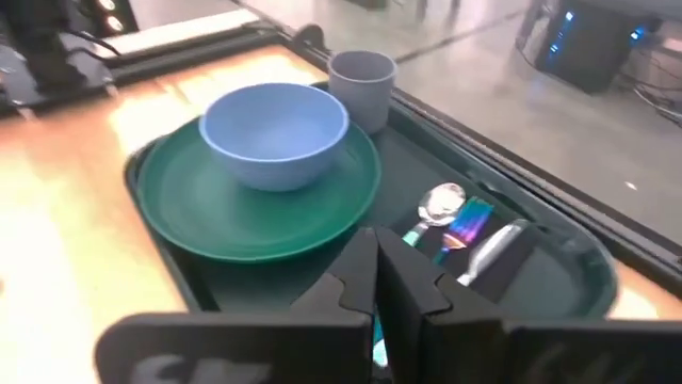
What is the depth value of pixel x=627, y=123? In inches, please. It's about 86.9 in away.
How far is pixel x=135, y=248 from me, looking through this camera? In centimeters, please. Somewhere near 33.5 cm.
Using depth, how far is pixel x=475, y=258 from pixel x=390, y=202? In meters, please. Best guess: 0.108 m.
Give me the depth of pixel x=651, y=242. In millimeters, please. Depth: 349 mm.
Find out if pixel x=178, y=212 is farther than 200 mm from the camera Yes
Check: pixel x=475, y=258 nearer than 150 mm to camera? No
